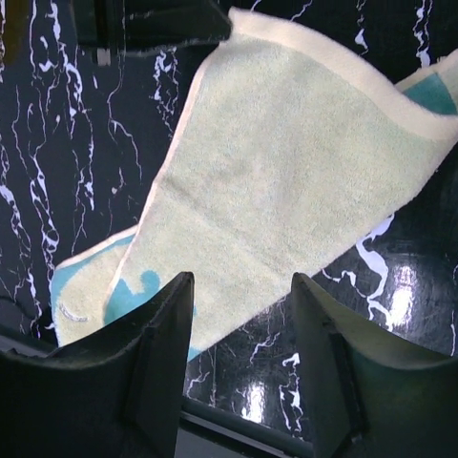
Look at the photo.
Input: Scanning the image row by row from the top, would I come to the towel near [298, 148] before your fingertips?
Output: Yes.
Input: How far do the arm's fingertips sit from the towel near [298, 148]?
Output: About 136 millimeters from the towel.
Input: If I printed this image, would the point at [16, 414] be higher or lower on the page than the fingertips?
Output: The point at [16, 414] is lower in the image.
